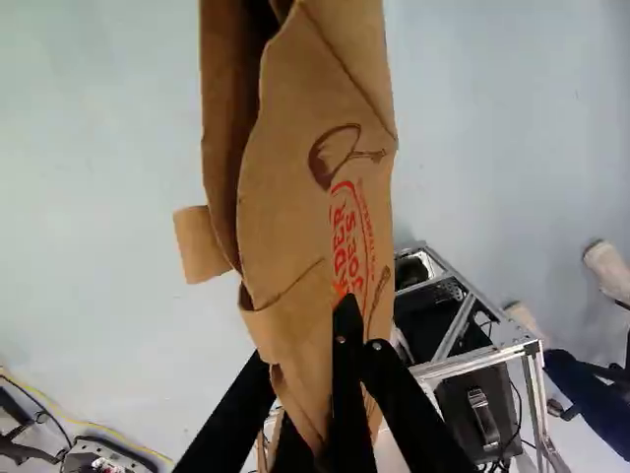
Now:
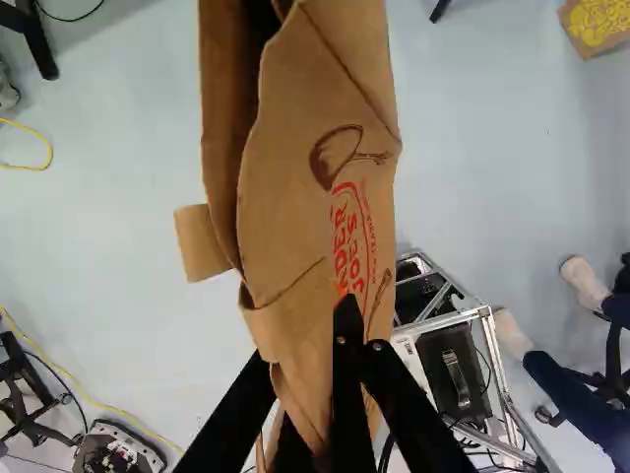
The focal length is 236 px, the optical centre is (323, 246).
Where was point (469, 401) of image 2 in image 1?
[497, 444]
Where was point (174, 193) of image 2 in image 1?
[119, 186]
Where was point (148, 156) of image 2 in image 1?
[79, 140]
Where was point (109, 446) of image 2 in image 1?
[94, 464]
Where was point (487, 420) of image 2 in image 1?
[515, 457]
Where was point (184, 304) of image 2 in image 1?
[151, 315]
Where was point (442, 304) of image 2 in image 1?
[467, 327]
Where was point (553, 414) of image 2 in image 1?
[565, 407]
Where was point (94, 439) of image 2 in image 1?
[76, 457]
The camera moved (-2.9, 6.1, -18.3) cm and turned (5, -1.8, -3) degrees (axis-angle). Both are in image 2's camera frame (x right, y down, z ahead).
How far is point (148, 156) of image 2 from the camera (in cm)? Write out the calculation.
Same point in image 1: (79, 140)
Lens distortion: too large to triangulate
Depth by eye ≈ 104.6 cm
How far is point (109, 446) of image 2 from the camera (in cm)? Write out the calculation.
Same point in image 1: (94, 464)
Lens distortion: too large to triangulate
Depth by eye ≈ 140.0 cm
